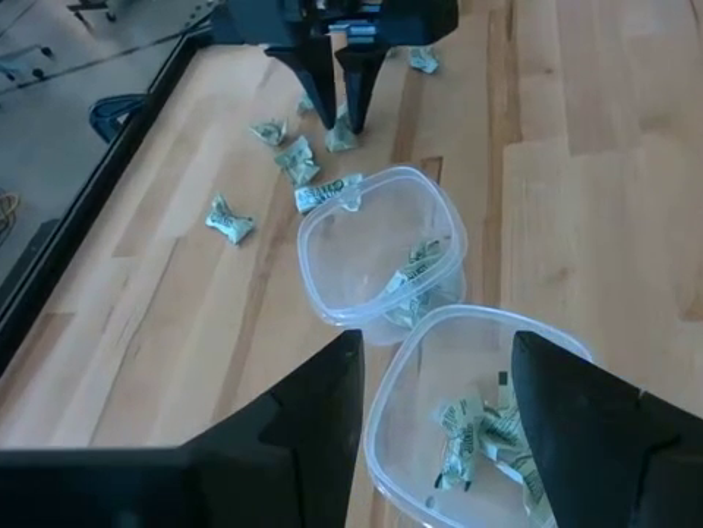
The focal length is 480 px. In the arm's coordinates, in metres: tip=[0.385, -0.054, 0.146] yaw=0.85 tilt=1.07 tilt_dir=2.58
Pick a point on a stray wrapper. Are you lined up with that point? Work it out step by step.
Stray wrapper: pixel (232, 225)
Going straight down, the gripper lands at: (506, 499)
Gap right in the image ≈ -0.181 m
Gap up in the image ≈ 0.211 m
Image right, in the arm's axes = (cos(yaw), sin(yaw)) = (cos(0.85), sin(0.85)) = (0.660, 0.751)
Image up, in the arm's axes = (-sin(yaw), cos(yaw)) = (-0.751, 0.660)
Move = gap right × image right + gap up × image up = -0.181 × (0.660, 0.751) + 0.211 × (-0.751, 0.660) = (-0.278, 0.003) m
Goal = tip + move = (0.385, -0.054) + (-0.278, 0.003) = (0.107, -0.051) m
Distance to move = √((-0.278)² + 0.003²) = 0.278 m
Lined up (within 0.02 m)? 0.278 ≥ 0.02, so no
